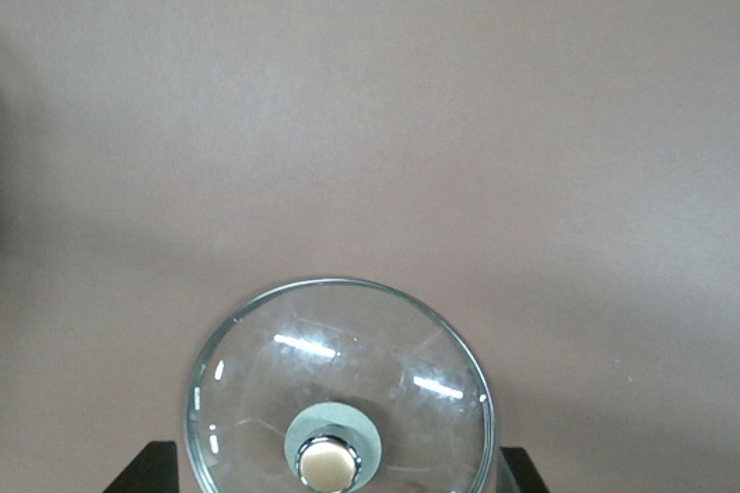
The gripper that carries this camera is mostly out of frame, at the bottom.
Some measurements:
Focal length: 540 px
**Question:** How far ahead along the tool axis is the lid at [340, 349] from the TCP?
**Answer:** 24.8 centimetres

